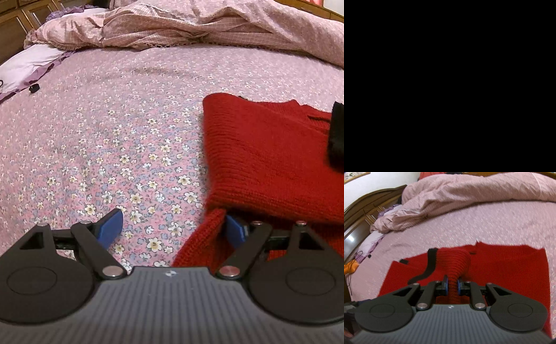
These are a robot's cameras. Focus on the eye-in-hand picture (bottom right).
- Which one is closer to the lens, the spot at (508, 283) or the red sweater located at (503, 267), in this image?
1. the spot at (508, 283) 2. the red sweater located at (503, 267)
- 1
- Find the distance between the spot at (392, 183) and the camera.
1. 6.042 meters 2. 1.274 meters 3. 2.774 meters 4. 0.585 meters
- 2
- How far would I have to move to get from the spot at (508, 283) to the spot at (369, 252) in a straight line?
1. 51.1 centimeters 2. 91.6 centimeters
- 2
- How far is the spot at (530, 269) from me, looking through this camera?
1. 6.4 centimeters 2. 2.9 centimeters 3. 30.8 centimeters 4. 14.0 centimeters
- 4
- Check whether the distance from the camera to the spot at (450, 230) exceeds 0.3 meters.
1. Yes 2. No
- 1
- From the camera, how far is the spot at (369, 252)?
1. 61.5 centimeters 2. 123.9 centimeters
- 1
